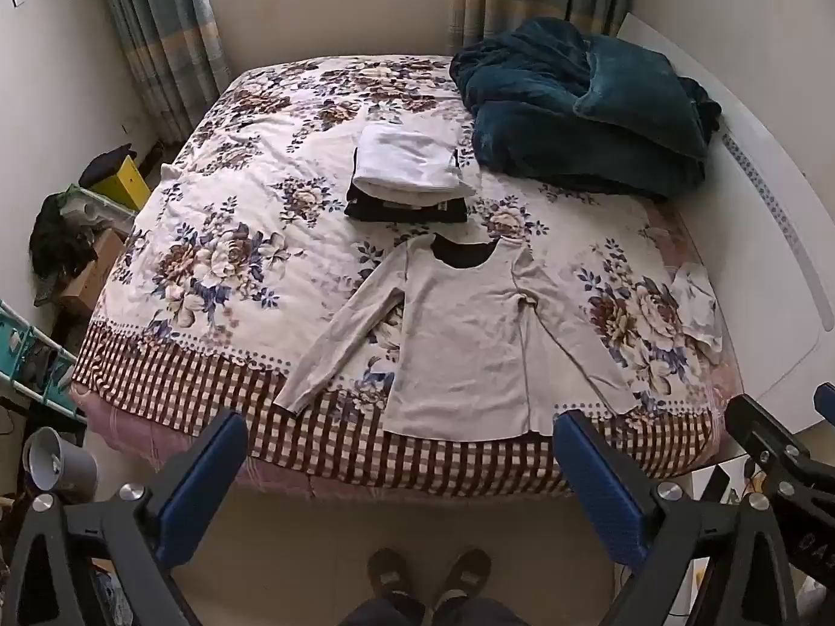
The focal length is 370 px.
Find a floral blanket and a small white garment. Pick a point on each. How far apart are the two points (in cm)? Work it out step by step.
Floral blanket: pixel (243, 251), depth ≈ 83.0 cm
Small white garment: pixel (401, 164), depth ≈ 77.2 cm
Difference across the image ≈ 41.8 cm
Depth difference = 83.0 - 77.2 = 5.8 cm
Straight-line distance = √(difference across the image² + depth difference²) = √(41.8² + 5.8²) = 42.2 cm
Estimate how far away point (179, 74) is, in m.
1.559
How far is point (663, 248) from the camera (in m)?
0.837
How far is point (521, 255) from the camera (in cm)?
81.1
